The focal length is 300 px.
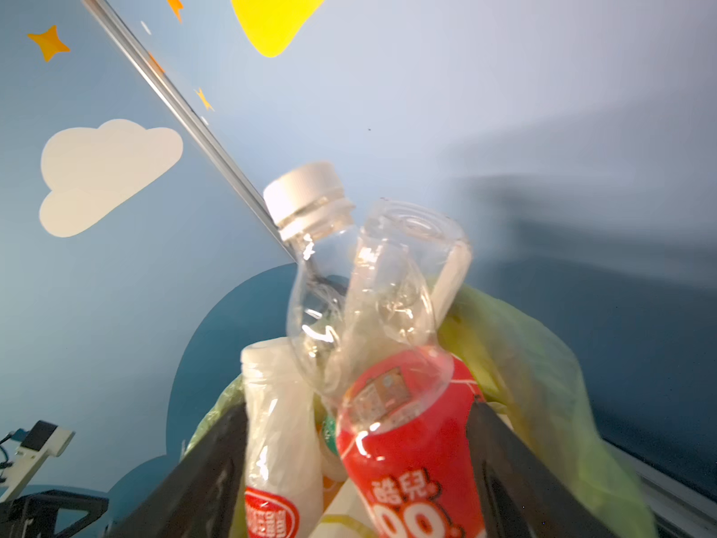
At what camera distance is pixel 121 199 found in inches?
25.27

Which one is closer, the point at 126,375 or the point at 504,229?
the point at 504,229

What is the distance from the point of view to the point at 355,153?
0.289 m

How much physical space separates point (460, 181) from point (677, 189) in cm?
11.1

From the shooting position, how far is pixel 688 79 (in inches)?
4.10

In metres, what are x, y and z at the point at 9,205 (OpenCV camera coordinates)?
(-0.665, -0.113, 0.554)

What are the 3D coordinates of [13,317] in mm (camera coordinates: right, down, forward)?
(-682, 88, 591)

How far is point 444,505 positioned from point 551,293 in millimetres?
185

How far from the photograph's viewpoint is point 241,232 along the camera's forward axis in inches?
30.93

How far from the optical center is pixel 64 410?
66.6 cm

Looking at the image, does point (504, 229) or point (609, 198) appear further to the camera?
point (504, 229)

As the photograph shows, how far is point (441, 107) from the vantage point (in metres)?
0.183

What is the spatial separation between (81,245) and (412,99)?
2.480 ft

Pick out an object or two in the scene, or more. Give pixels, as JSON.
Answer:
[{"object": "clear bottle", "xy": [318, 279]}, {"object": "milky white bottle", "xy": [278, 420]}]

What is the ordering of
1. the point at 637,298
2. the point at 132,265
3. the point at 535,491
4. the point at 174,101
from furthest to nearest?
the point at 132,265 → the point at 174,101 → the point at 637,298 → the point at 535,491

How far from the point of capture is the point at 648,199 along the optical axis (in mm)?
142

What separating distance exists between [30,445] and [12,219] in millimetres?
413

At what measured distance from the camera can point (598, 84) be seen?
12.2 centimetres
